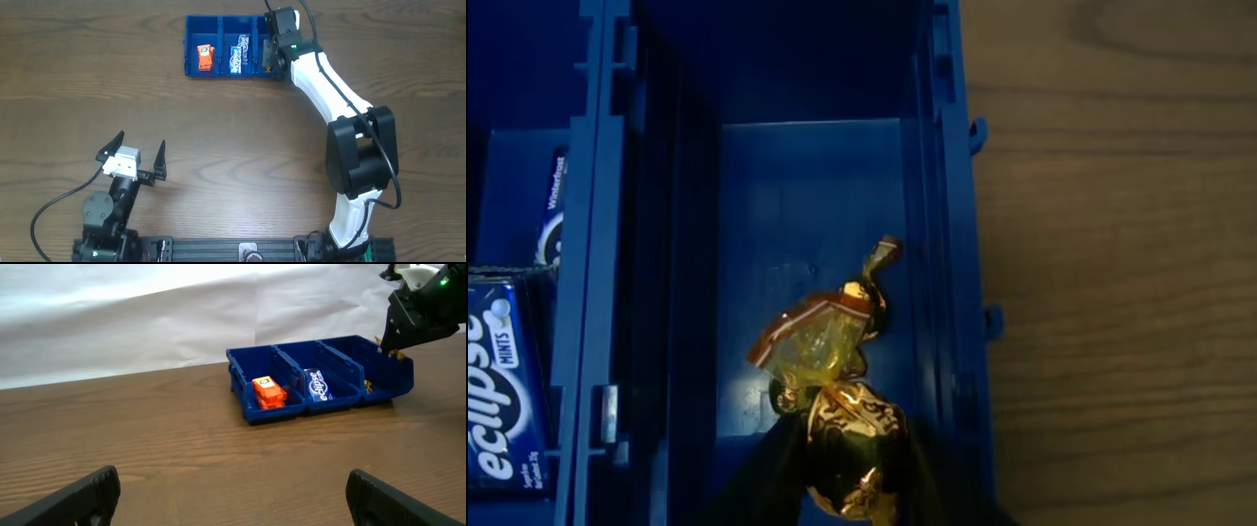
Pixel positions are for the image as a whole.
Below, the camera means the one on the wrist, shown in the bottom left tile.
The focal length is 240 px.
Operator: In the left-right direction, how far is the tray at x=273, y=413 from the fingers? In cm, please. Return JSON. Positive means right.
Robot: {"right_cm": 5.6}
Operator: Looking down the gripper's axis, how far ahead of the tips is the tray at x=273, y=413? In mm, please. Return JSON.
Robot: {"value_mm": 261}
